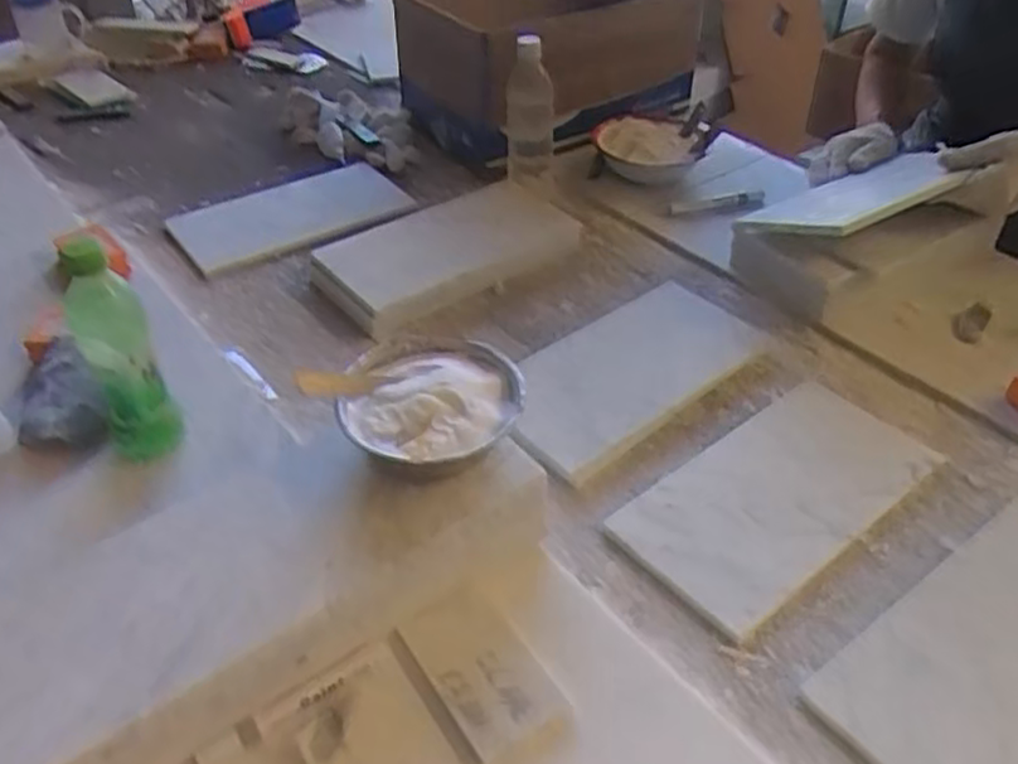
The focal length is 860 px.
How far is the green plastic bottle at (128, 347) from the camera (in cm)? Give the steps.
Endpoints: (69, 237), (161, 456)
True span ≈ 21.0 cm
Span in the image = √((161 - 69)² + (456 - 237)²) = 238 px
Distance = focal length · true span / span in the image = 860 · 21.0 / 238 = 75.9 cm
